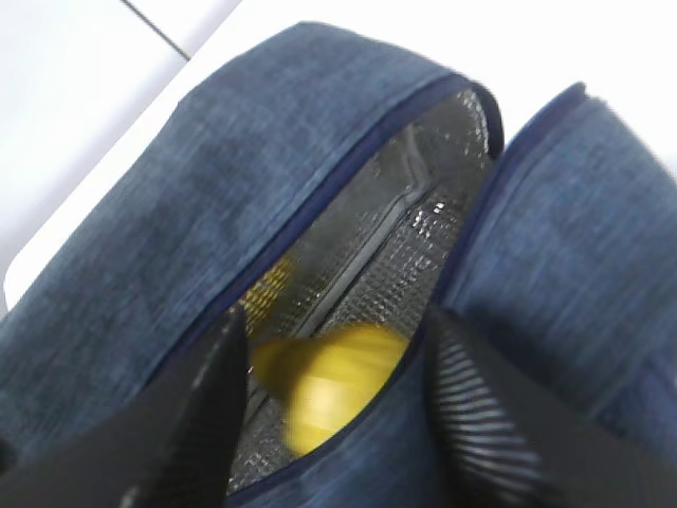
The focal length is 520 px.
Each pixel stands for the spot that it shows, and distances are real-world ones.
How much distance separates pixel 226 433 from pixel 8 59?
0.546 meters

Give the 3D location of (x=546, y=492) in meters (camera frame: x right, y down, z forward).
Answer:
(0.023, 0.030, 0.060)

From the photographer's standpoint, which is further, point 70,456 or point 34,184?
point 34,184

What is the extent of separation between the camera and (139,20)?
54.5cm

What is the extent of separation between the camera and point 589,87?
32.6 cm

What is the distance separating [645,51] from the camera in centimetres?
31.7

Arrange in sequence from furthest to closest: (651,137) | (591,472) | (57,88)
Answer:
(57,88)
(651,137)
(591,472)

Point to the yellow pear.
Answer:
(329, 382)

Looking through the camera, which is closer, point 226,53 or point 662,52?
point 662,52

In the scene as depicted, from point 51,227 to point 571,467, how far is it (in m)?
0.650

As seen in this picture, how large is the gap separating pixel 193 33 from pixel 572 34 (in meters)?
0.402

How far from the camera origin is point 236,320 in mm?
109

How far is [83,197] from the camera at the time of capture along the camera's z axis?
0.592 metres

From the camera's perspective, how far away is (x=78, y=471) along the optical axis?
0.062 m

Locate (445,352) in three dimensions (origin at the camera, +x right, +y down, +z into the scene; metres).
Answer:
(0.021, 0.024, 0.103)

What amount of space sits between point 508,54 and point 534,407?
342 millimetres

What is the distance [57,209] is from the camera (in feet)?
2.081

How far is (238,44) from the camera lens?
559 millimetres
